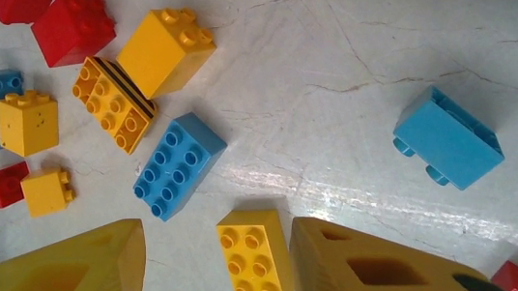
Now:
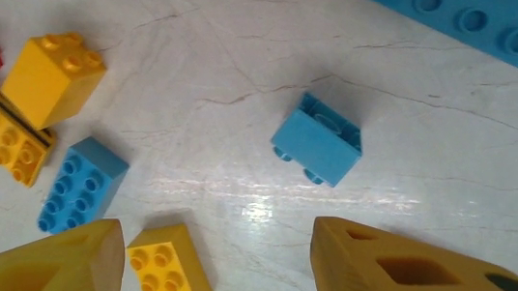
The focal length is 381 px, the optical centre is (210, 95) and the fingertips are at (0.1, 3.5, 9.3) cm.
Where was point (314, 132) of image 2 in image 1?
[446, 128]
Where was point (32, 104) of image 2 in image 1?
[145, 74]
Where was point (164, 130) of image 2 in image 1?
[268, 113]
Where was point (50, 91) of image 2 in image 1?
[165, 63]
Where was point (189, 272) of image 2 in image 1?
[278, 258]
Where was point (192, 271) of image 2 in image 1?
[281, 258]
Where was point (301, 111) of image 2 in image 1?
[433, 103]
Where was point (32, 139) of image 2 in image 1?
[137, 109]
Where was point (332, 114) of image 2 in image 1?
[463, 113]
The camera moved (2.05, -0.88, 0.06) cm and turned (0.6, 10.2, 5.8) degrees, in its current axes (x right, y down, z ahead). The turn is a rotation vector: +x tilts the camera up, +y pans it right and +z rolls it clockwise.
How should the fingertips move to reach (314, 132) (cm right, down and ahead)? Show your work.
In image 1: (446, 128)
Lens distortion: small
Corrected for the turn = (446, 128) rotated by (-0.6, -10.2, -5.8) degrees = (363, 110)
Disparity in x = 363 - 314 = 49 px
Pixels from centre = 363 - 210 = 153 px
Depth = (focal length * move right - pixels from centre * move ahead) / disparity = (381 * 2.05 - 153 * 0.06) / 49 = (781.05 - 9.18) / 49 = 771.87 / 49 = 15.8 cm
Right of the camera = (x - centre x) * depth / focal length = (314 - 210) * 15.8 / 381 = 4.3 cm
Down from the camera = (y - centre y) * depth / focal length = (132 - 95) * 15.8 / 381 = 1.5 cm
From the fingertips = (right, down, depth) - fingertips = (4.3, 1.5, 15.8) - (0.1, 3.5, 9.3) = (4.2, -2.0, 6.5) cm
Between the fingers? no
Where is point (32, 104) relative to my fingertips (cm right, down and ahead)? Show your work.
In image 1: (145, 74)
Lens distortion: small
Corrected for the turn = (145, 74) rotated by (-0.6, -10.2, -5.8) degrees = (71, 88)
Disparity in x = 71 - 32 = 39 px
Pixels from centre = 71 - 210 = -139 px
Depth = (focal length * move right - pixels from centre * move ahead) / disparity = (381 * 2.05 - (-139) * 0.06) / 39 = (781.05 - (-8.34)) / 39 = 789.39 / 39 = 20.2 cm
Right of the camera = (x - centre x) * depth / focal length = (32 - 210) * 20.2 / 381 = -9.4 cm
Down from the camera = (y - centre y) * depth / focal length = (104 - 95) * 20.2 / 381 = 0.5 cm
From the fingertips = (right, down, depth) - fingertips = (-9.4, 0.5, 20.2) - (0.1, 3.5, 9.3) = (-9.5, -3.0, 10.9) cm
Between the fingers? no
